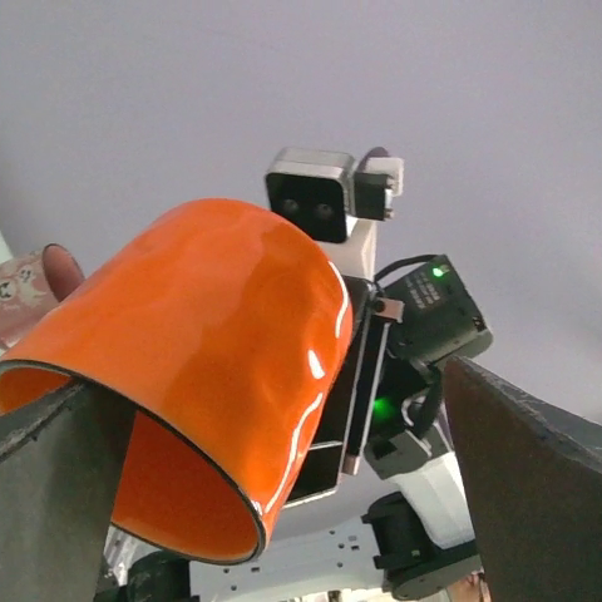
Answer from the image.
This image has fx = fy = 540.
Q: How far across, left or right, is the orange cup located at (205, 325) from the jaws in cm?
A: left: 2.0
